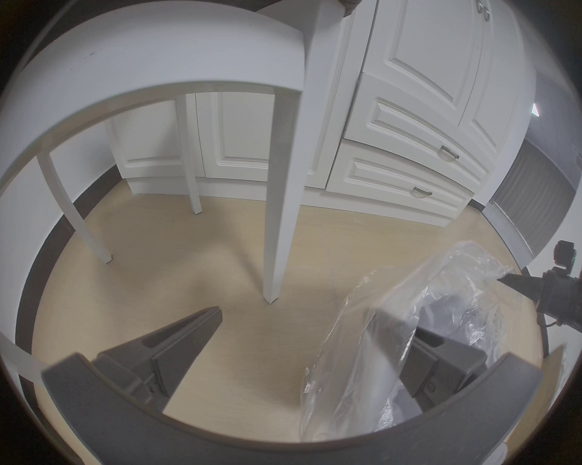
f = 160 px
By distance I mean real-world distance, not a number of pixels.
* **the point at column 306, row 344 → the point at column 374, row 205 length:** 54.1 centimetres.
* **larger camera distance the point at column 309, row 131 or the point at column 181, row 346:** The point at column 309, row 131.
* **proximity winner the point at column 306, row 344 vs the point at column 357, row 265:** The point at column 306, row 344.
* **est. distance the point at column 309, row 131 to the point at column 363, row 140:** 38.8 centimetres.
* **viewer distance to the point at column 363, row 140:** 37.5 centimetres.
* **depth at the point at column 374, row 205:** 57.4 centimetres.
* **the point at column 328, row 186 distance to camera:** 50.4 centimetres.
